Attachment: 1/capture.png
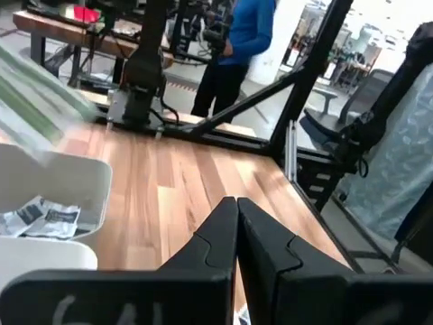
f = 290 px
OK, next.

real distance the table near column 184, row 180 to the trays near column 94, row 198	19.3 cm
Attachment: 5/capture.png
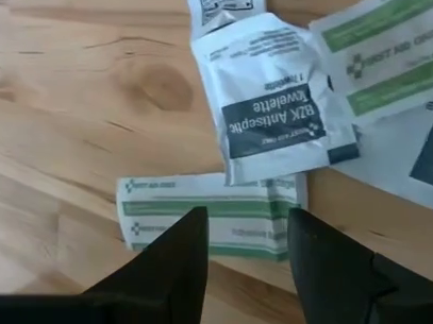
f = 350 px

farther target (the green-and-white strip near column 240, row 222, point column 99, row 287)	the green-and-white strip near column 240, row 222
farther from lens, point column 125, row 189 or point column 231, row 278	point column 125, row 189
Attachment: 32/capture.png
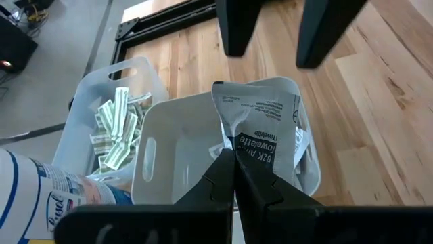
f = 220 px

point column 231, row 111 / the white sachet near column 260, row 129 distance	1.7 cm
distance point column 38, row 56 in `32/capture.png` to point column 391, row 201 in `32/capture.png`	348.9 cm
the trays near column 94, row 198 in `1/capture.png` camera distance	38.0 cm
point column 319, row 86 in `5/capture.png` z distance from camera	10.8 cm
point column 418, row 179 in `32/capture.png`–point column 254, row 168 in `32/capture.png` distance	24.9 cm
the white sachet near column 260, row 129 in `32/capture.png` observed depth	10.6 cm
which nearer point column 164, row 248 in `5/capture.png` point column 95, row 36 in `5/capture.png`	point column 164, row 248 in `5/capture.png`
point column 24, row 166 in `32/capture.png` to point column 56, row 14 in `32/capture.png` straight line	396.6 cm
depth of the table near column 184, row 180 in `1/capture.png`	54.5 cm
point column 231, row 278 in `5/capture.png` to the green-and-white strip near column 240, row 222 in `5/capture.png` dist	2.5 cm
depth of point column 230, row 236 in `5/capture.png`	13.8 cm
